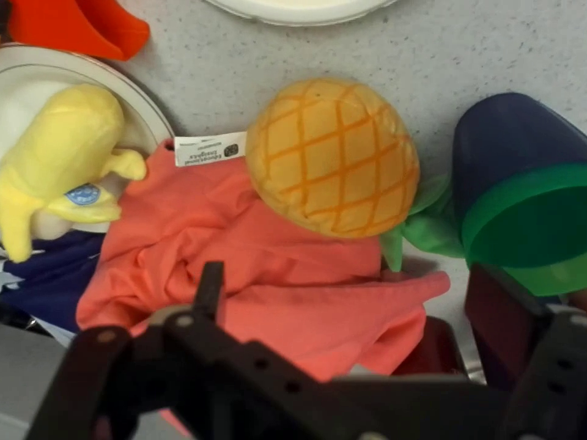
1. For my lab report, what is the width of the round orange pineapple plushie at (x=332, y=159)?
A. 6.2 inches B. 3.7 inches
B.
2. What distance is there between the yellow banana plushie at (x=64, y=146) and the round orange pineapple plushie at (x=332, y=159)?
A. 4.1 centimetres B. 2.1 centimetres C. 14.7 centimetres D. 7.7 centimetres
C.
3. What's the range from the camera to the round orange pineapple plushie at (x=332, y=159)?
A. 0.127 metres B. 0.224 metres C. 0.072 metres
B.
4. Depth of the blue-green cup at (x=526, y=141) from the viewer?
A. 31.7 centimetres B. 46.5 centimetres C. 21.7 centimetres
C.
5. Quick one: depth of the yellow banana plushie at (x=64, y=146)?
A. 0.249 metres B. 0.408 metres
A.
